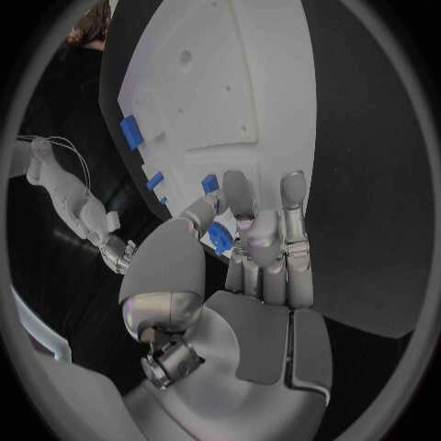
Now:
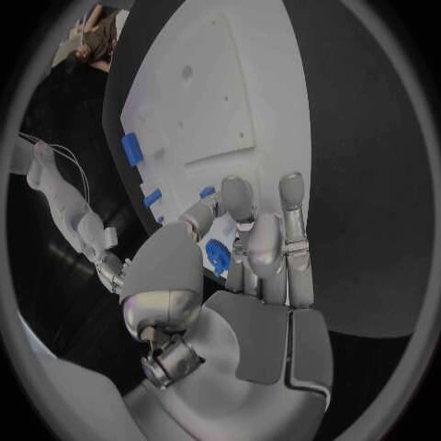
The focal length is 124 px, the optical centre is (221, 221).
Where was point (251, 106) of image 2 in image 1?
[254, 98]
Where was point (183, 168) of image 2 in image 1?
[184, 154]
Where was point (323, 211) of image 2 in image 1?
[322, 210]
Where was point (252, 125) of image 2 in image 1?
[255, 118]
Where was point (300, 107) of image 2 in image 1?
[307, 107]
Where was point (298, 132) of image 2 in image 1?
[302, 132]
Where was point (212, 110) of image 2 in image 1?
[213, 100]
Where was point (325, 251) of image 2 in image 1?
[322, 246]
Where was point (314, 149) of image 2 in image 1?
[318, 150]
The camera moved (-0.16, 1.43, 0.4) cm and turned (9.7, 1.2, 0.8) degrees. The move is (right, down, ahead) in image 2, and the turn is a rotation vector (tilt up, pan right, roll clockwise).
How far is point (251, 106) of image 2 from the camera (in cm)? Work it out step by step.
Match in image 1: (254, 98)
Lens distortion: too large to triangulate
Depth ≈ 8.5 cm
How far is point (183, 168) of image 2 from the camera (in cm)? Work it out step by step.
Match in image 1: (184, 154)
Lens distortion: too large to triangulate
Depth ≈ 17.6 cm
